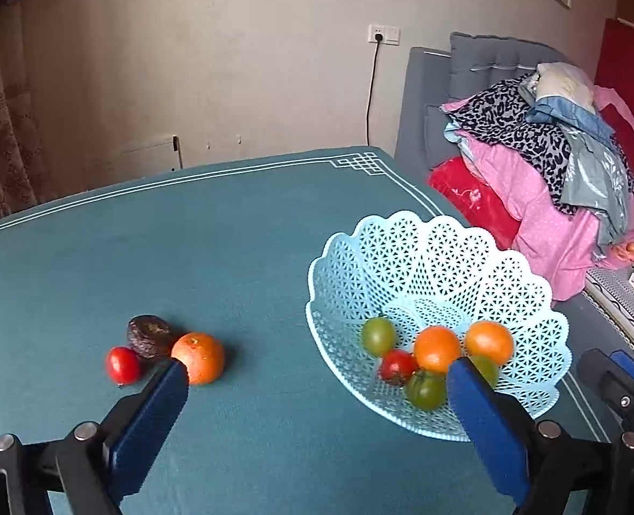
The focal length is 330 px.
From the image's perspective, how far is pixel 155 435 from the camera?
0.08 meters

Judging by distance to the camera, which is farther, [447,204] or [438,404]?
[447,204]

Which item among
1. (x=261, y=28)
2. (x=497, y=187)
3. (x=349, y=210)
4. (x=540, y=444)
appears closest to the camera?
(x=540, y=444)

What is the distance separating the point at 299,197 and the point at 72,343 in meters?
0.32

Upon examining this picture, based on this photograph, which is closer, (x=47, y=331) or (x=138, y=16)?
(x=47, y=331)

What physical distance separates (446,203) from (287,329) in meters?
0.29

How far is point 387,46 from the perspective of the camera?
1355mm

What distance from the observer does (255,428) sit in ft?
0.68

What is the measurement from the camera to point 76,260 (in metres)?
0.30

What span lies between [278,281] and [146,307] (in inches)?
5.05

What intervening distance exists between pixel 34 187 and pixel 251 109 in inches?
38.58

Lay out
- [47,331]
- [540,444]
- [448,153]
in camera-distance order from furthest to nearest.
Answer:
[448,153] → [47,331] → [540,444]

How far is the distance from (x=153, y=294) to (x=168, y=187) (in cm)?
20.6

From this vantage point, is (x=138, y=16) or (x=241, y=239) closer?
(x=241, y=239)

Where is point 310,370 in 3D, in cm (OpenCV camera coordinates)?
(-0.5, 8.7, 24.6)

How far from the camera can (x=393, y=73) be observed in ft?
4.80

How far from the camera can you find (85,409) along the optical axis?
0.19m

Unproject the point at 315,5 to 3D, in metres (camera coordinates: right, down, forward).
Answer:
(-0.005, -1.078, 1.115)

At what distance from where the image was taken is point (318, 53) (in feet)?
4.17

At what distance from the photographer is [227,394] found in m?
0.22

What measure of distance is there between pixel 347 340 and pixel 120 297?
217mm

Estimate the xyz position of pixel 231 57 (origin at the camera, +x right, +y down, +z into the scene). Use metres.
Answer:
(-0.344, -0.817, 1.141)

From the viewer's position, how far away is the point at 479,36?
1.26 meters
